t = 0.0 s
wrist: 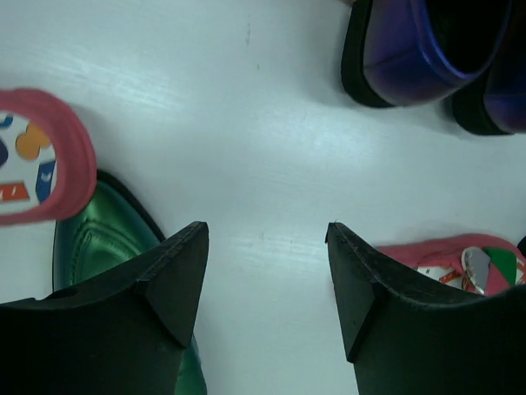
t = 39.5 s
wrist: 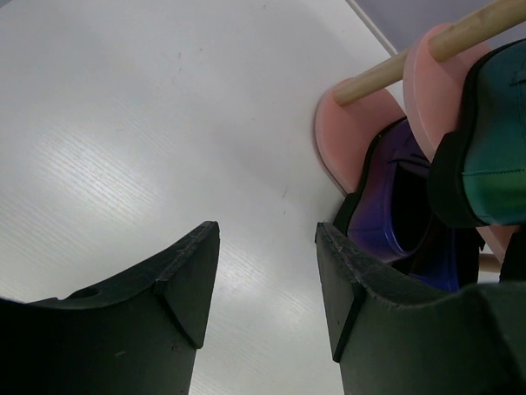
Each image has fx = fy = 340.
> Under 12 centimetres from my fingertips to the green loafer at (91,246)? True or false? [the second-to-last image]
False
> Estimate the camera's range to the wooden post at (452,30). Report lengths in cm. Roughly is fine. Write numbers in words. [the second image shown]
Thirty-three centimetres
